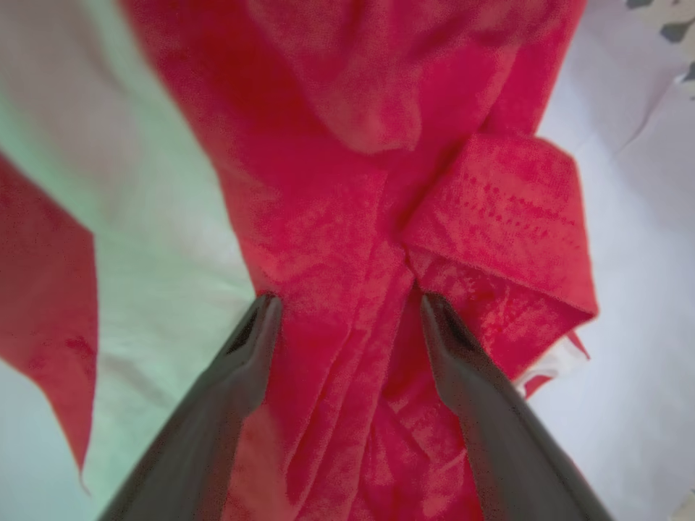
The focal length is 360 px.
Q1. Say how far point (687, 120) is from point (665, 180). Give it in inches. Roughly is fine. Leave out the unit.
A1. 2

Q2. In this picture, how far from the camera is point (658, 475)? Give it in inches. Roughly is fine. Leave out the unit.
A2. 9

Q3. What is the depth value of point (643, 444)? Give it in inches. Roughly is fine. Leave out the unit.
A3. 9

